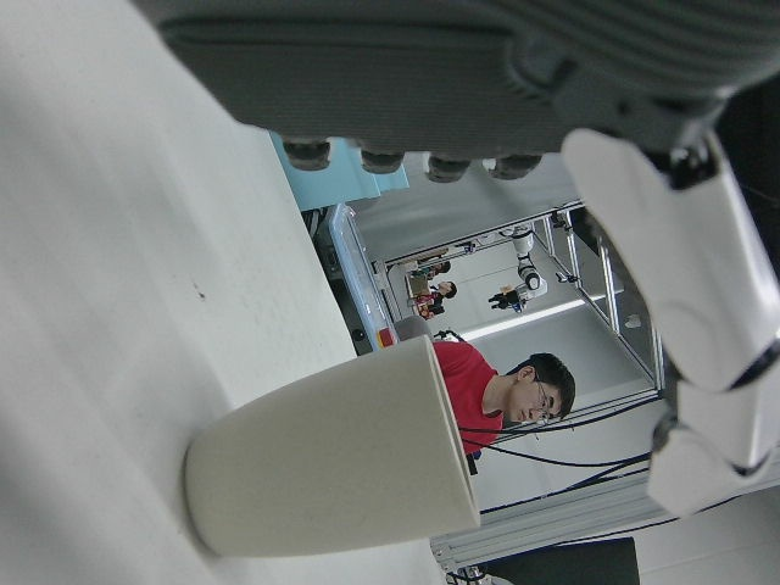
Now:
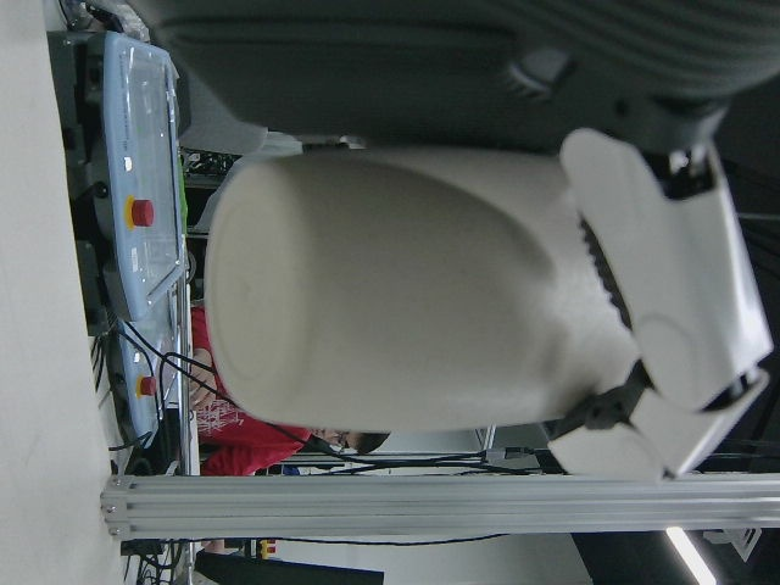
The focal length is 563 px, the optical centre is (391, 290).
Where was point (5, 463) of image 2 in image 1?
[402, 553]
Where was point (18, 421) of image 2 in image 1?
hidden
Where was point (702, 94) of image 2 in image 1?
on the gripper
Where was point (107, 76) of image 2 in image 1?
[341, 256]
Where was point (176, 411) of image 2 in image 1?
hidden
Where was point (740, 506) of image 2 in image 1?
out of view
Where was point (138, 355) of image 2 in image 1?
hidden
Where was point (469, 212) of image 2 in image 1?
out of view
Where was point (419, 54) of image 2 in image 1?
on the gripper
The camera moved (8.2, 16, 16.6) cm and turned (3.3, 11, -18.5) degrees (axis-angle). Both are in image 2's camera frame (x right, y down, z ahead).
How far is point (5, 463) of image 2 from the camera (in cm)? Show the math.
Match in image 1: (402, 553)
Lens distortion: small
Without the rotation = (402, 553) rotated by (-3.3, -11, 18.5) degrees = (198, 573)
Shift in x = 198 - 5 = 193 px
Pixels from centre = 198 - 391 = -193 px
Depth = (focal length * move right - pixels from centre * move ahead) / shift = (563 * 8.2 - (-193) * 16.6) / 193 = (4616.6 - (-3203.8)) / 193 = 7820.4 / 193 = 40.5 cm
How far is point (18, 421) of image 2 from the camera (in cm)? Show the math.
Match in image 1: hidden, so can't triangulate
Depth by eye ≈ 41.7 cm
